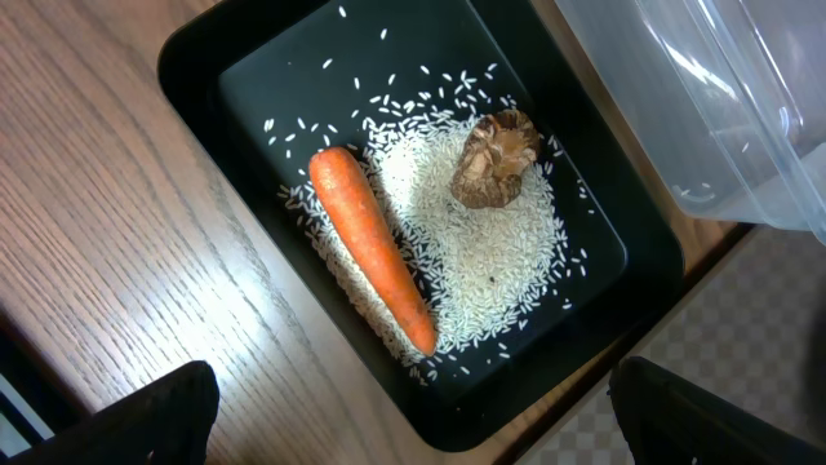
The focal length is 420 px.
Q: How far away does the carrot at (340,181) sit from the point where this was shot (centimeters)? Tell me briefly.
A: About 22.7 cm from the camera.
Q: Estimate the vertical offset, in the gripper's own frame, from the end-effector axis to the black tray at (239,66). Report lengths in centimeters. Tell me briefly.
A: It's 5.2 cm up.
Q: Depth to the black tray, please. Report lengths in centimeters. Tell me briefly.
A: Maybe 24.6 cm.
Q: Which way should the end effector shift to line up with the carrot, left or right? Tell me briefly.
A: Pretty sure it's left.
Q: teleop check: sideways distance from claw to the black tray (centimeters)? Tell me briefly.
A: Should be 10.4 cm left.
